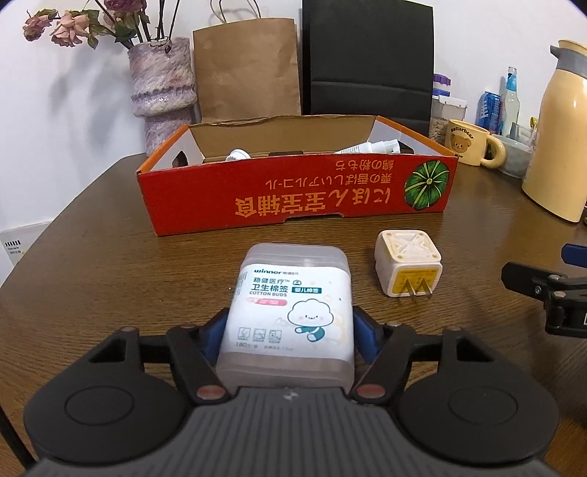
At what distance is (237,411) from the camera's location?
0.171ft

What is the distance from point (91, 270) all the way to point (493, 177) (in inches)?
24.82

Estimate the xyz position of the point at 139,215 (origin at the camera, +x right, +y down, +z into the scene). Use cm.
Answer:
(-18.5, -3.6, 29.6)

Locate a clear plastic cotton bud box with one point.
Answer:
[294,286]

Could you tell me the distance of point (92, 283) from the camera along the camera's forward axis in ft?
0.66

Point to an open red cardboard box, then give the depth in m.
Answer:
[294, 198], 0.252 m

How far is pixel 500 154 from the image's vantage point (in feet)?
1.31

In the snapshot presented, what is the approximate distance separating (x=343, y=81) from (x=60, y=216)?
0.54m

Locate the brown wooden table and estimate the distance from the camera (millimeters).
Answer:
(110,264), 221 millimeters

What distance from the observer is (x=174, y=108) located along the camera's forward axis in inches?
16.59

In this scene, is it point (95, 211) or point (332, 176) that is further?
point (95, 211)

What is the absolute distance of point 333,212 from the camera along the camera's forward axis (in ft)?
0.88

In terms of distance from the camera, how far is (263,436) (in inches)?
1.75

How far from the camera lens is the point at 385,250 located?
0.604 ft

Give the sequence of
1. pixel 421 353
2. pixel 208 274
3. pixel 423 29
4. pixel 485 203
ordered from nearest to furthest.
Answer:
pixel 421 353 → pixel 208 274 → pixel 485 203 → pixel 423 29

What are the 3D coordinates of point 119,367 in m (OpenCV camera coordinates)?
(-0.049, 0.035, 0.061)

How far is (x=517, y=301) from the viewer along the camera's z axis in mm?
171

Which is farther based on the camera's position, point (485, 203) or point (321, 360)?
point (485, 203)

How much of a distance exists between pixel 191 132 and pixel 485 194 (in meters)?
0.48

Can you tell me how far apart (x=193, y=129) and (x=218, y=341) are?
38.7 cm

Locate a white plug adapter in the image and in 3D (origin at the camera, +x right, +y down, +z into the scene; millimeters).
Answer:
(407, 264), at (76, 13, 168)
